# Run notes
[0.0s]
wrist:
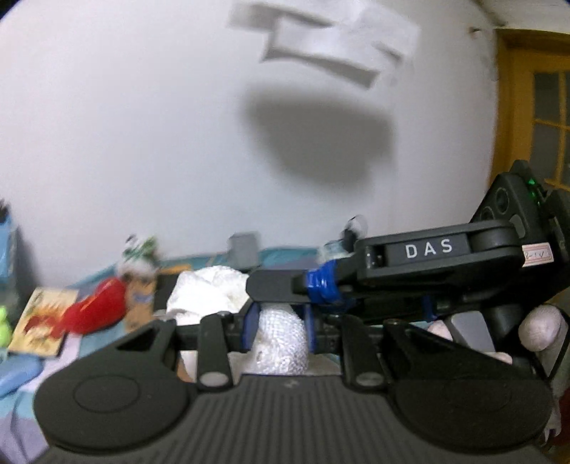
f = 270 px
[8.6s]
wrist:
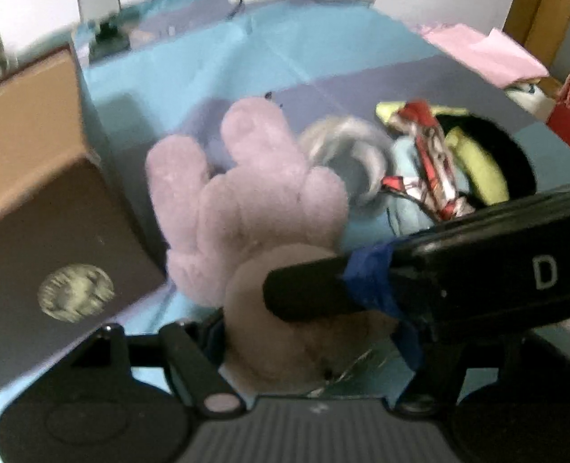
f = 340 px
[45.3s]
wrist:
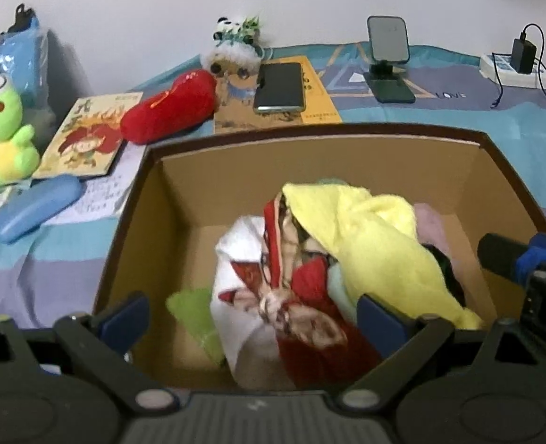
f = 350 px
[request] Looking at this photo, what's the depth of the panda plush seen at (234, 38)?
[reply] About 0.538 m
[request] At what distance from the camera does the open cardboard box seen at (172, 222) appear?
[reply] About 0.335 m
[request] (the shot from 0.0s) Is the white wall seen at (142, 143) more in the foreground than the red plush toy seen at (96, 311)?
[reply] No
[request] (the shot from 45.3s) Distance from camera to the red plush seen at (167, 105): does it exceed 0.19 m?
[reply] Yes
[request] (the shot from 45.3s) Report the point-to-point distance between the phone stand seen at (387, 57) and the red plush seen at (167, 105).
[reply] About 0.357 m
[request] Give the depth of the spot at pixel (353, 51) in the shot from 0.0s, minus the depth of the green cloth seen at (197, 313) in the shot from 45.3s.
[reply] 0.150 m
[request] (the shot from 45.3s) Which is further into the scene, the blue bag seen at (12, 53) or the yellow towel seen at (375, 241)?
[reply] The blue bag
